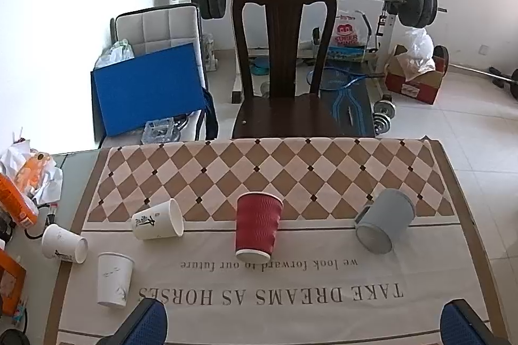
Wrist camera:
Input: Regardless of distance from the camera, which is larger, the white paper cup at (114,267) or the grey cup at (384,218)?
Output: The grey cup
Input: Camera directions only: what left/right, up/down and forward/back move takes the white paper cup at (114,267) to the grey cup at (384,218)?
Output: 475 mm right, 84 mm up, 75 mm forward
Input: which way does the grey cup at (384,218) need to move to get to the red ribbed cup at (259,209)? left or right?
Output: Left
